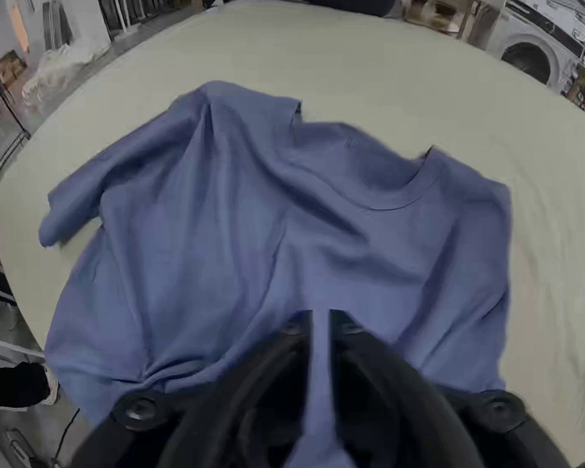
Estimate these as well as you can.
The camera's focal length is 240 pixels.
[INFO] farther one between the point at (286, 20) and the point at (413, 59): point at (286, 20)
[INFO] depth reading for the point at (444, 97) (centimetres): 28.6
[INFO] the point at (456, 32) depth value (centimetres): 89.7
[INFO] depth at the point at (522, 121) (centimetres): 28.5
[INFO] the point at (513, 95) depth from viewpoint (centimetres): 33.3
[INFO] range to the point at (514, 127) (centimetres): 27.3
